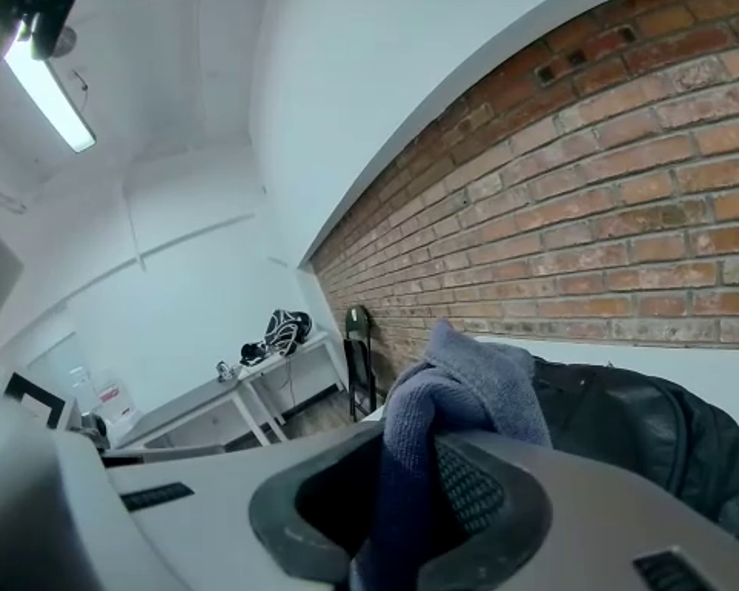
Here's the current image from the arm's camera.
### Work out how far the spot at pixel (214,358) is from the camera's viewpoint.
2036 millimeters.

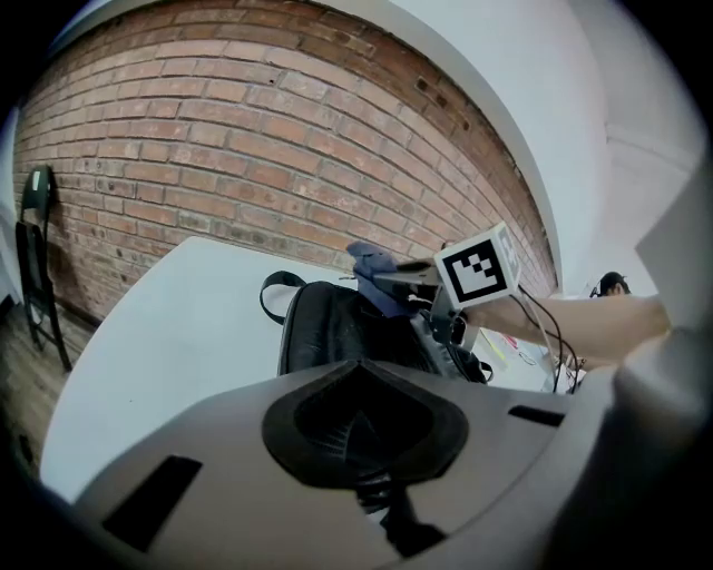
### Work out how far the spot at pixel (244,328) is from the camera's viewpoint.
250 millimeters.

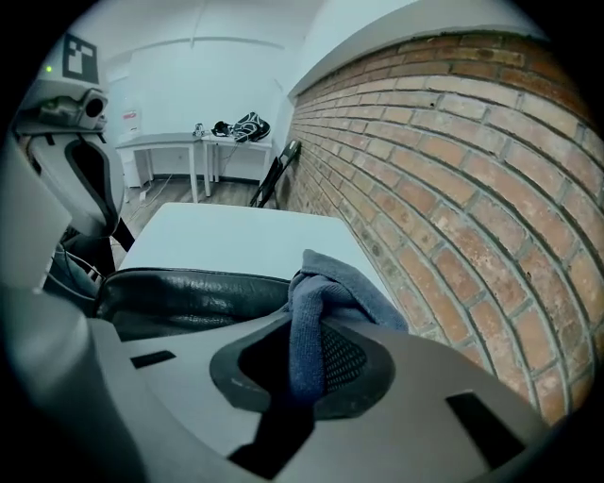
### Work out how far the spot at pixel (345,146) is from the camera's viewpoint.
517 millimeters.

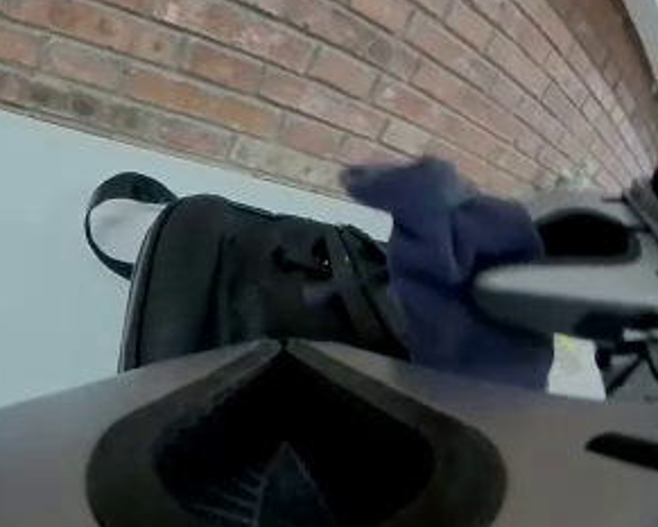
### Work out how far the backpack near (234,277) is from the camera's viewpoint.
208 millimeters.

